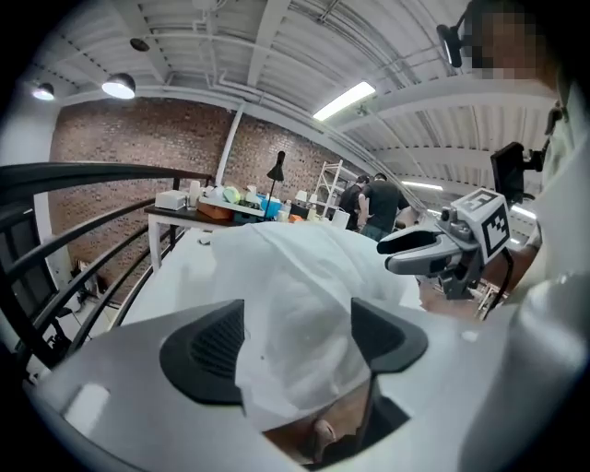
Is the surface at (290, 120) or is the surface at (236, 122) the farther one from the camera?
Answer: surface at (290, 120)
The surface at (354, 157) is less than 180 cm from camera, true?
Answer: No.
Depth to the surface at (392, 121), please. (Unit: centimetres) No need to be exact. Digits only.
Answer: 190
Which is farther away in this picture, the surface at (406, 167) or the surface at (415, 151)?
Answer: surface at (406, 167)
